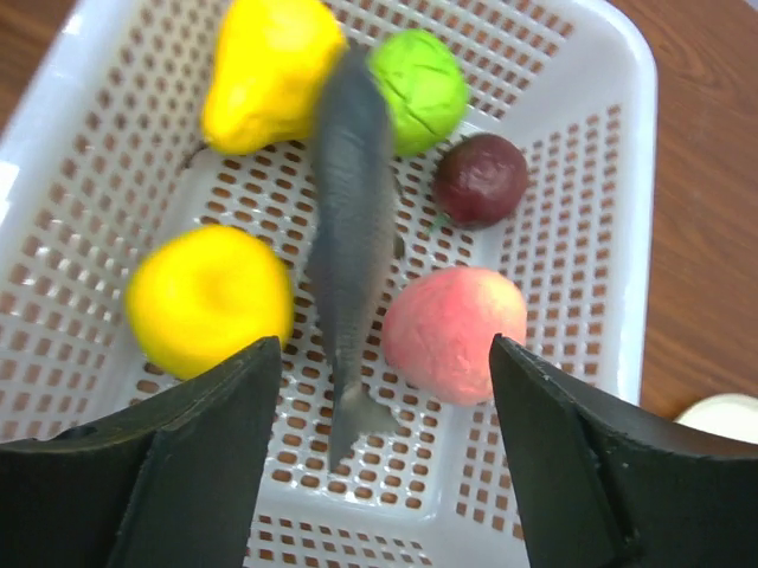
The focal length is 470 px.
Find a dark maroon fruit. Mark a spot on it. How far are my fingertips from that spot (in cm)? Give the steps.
Where the fingertips would meet: at (384, 347), depth ≈ 14.9 cm
Dark maroon fruit: at (481, 178), depth ≈ 27.6 cm
Forward = object depth - fingertip depth = 27.6 - 14.9 = 12.7 cm
Right of the fingertips ≈ 5.6 cm
Down from the fingertips ≈ -8.5 cm
Distance = sqrt(forward^2 + right^2 + down^2) = sqrt(12.7^2 + 5.6^2 + (-8.5)^2) = 16.3 cm
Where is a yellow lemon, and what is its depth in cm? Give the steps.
Pixel: (210, 296)
Opposite edges: (130, 326), (286, 271)
Size in pixels = sqrt((286 - 130)^2 + (326 - 271)^2) = 165 px
Physical size ≈ 7.1 cm
Depth = focal length * physical size / size in pixels = 470 * 7.1 / 165 = 20.2 cm
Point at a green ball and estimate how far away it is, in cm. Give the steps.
Pixel: (416, 89)
Opposite edges: (405, 29), (438, 142)
Size in pixels = sqrt((438 - 405)^2 + (142 - 29)^2) = 118 px
Physical size ≈ 6.4 cm
Depth = focal length * physical size / size in pixels = 470 * 6.4 / 118 = 25.5 cm
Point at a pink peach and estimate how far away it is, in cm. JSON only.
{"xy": [454, 331], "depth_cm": 22.3}
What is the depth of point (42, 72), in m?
0.158
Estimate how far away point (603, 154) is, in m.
0.269
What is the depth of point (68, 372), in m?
0.198
